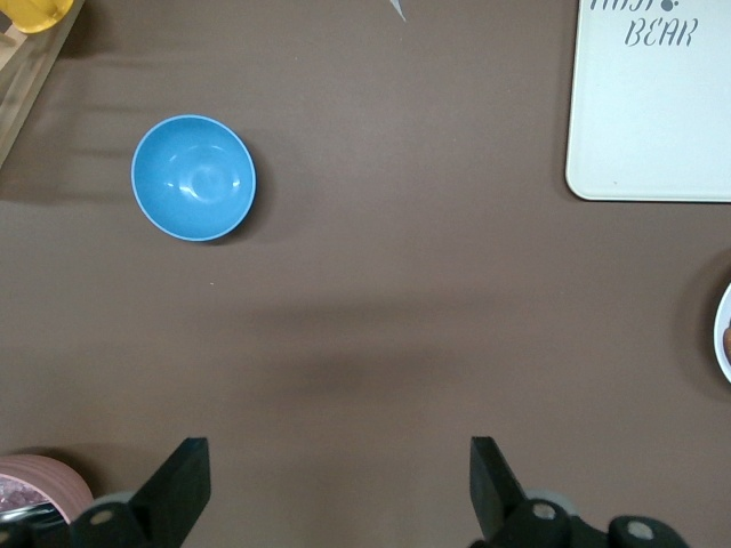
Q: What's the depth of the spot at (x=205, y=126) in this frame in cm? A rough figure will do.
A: 48 centimeters.
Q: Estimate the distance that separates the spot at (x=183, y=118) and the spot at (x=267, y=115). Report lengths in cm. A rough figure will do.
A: 10 centimeters.
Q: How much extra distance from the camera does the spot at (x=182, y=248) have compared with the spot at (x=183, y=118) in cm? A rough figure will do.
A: 7 centimeters.
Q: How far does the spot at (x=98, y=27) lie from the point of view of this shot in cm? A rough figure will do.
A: 50 centimeters.
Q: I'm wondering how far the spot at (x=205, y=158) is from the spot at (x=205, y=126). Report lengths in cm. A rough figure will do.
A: 4 centimeters.
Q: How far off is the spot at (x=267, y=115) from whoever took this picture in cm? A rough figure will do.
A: 52 centimeters.
